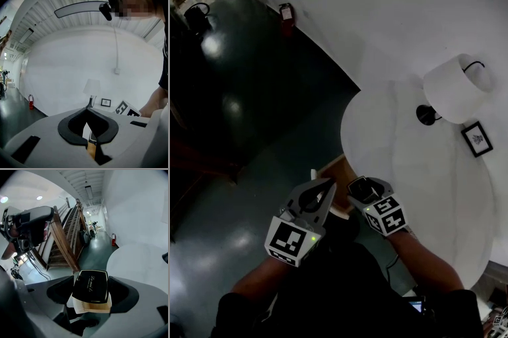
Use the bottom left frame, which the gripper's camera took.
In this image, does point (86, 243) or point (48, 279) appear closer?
point (48, 279)

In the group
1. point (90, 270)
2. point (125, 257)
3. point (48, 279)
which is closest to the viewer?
point (90, 270)

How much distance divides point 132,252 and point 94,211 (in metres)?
4.877

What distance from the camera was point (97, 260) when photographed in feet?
4.633

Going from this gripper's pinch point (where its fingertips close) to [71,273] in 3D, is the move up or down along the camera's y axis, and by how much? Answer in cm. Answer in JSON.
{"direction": "down", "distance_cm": 47.4}

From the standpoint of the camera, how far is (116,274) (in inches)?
6.84

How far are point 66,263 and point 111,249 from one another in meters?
1.529

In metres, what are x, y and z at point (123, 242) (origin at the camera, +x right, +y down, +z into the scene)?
(0.986, -0.284, 0.990)

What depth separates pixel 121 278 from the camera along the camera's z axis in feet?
0.216

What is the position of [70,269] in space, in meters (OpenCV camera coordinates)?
(-0.384, 0.436, 1.381)

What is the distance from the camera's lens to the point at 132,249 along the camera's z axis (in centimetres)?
23.5

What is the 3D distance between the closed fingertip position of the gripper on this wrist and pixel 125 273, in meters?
0.176

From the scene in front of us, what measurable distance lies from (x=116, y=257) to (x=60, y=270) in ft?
5.253

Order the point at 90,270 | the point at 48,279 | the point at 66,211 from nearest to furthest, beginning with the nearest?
the point at 90,270 < the point at 48,279 < the point at 66,211

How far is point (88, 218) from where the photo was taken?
386.3cm

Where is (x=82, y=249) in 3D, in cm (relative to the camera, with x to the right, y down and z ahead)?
(-7.6, -19.6, 202.5)

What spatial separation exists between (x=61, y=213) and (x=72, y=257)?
3486 mm

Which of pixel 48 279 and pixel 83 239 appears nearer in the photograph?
pixel 48 279

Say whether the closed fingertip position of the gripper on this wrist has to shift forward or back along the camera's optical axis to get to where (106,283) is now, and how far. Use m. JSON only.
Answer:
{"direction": "back", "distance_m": 0.024}

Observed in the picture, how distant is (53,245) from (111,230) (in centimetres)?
266.8

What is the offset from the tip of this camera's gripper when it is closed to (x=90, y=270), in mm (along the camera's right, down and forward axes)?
(9, -11, 1)

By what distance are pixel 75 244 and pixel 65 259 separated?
27.74 inches

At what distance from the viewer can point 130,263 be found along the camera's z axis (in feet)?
0.578

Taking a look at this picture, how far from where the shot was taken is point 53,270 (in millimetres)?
1557

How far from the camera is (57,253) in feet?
5.987

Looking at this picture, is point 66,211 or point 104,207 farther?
point 66,211

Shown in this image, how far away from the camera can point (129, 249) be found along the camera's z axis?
0.247 m
